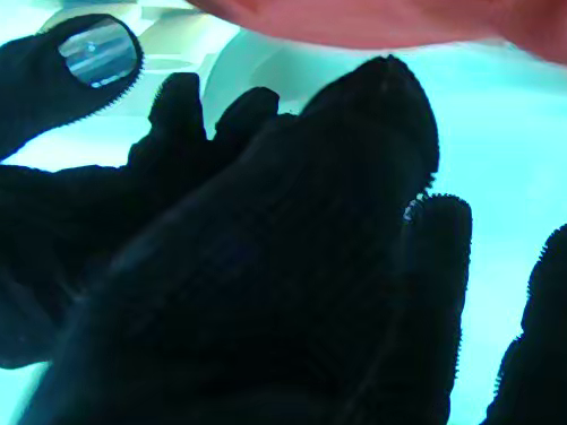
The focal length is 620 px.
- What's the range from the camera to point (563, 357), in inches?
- Point (563, 357) sits about 4.4 inches away.
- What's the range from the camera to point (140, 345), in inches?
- Point (140, 345) sits about 2.5 inches away.
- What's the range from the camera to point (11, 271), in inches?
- Point (11, 271) sits about 7.3 inches away.
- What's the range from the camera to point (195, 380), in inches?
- Point (195, 380) sits about 2.4 inches away.
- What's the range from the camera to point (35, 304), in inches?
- Point (35, 304) sits about 7.4 inches away.
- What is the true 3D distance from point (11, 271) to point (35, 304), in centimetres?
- 1.0 centimetres
